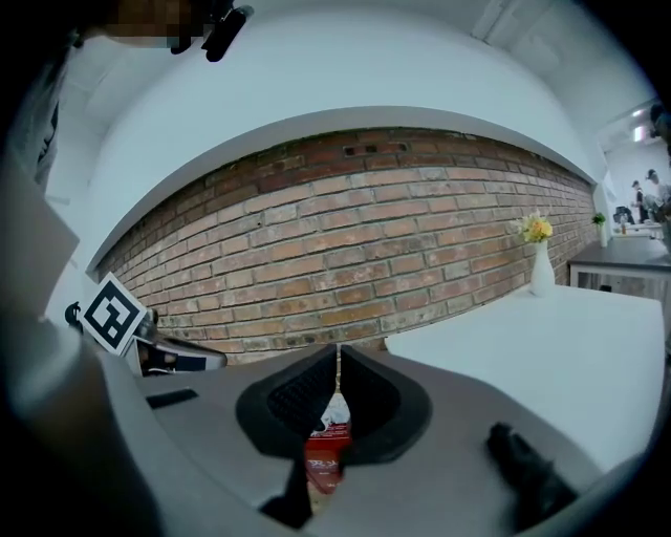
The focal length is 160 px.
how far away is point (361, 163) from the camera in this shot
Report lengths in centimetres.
About 46.7 cm.
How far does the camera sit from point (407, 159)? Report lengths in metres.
About 0.463 m.
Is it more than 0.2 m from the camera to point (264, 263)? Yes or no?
Yes.
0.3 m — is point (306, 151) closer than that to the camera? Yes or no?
No.
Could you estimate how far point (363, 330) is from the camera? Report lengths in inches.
About 19.1 in.
